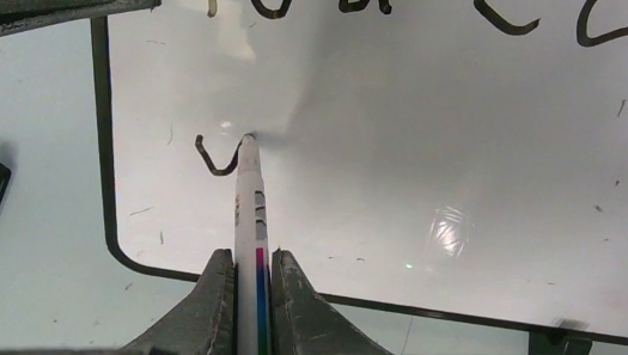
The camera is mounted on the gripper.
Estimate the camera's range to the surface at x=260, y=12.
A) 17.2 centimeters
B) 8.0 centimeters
A
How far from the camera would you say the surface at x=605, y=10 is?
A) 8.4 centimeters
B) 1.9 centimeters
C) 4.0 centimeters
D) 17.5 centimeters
D
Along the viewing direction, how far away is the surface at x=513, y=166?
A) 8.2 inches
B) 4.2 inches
A
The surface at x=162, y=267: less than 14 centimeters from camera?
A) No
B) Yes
A
